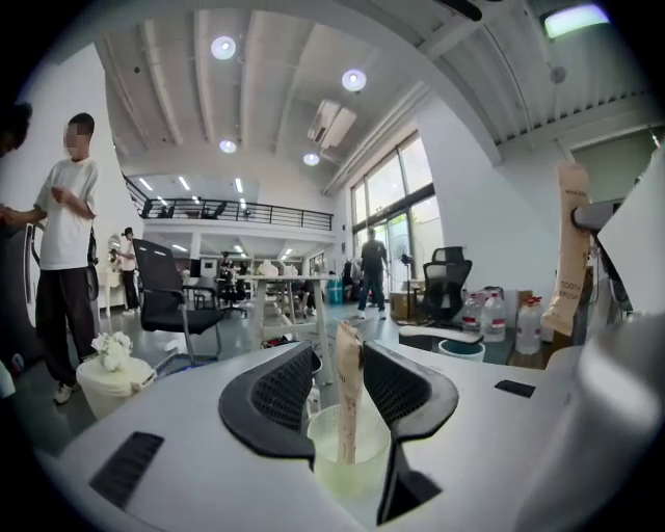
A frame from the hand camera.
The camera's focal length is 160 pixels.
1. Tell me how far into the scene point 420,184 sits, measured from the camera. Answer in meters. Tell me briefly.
Point 420,184 lies at roughly 3.11 m from the camera.
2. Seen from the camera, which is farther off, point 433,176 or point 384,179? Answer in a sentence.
Of point 433,176 and point 384,179, the one sitting further away is point 384,179.
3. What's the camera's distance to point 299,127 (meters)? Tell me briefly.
The image puts point 299,127 at a depth of 4.13 m.
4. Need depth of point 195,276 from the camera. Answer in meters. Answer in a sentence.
From where the picture was taken, point 195,276 is about 2.85 m away.
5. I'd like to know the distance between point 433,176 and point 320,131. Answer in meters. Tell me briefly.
distance from point 433,176 to point 320,131 is roughly 2.97 m
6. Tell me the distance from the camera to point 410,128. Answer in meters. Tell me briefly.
The camera is separated from point 410,128 by 2.90 m.
